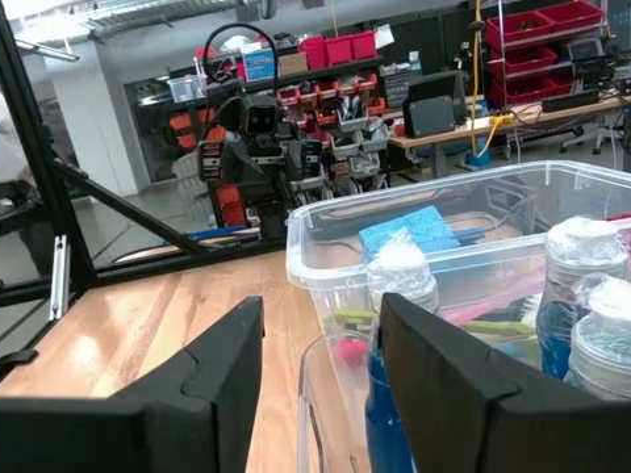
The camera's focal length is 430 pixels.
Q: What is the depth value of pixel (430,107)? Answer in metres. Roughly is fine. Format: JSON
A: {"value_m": 2.4}
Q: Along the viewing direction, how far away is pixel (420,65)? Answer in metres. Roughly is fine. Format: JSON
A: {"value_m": 4.5}
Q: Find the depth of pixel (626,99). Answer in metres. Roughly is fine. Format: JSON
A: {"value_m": 2.3}
